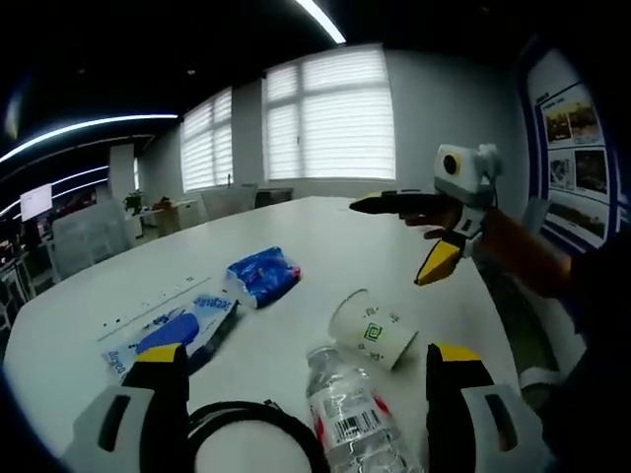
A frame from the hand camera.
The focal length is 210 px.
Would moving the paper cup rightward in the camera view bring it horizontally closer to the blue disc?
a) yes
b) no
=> b)
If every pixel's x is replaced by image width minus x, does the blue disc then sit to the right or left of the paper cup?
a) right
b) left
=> a)
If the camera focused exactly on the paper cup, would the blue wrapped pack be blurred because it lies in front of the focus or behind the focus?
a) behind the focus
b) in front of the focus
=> a)
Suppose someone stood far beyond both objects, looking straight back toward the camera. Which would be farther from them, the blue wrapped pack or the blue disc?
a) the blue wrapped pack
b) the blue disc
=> b)
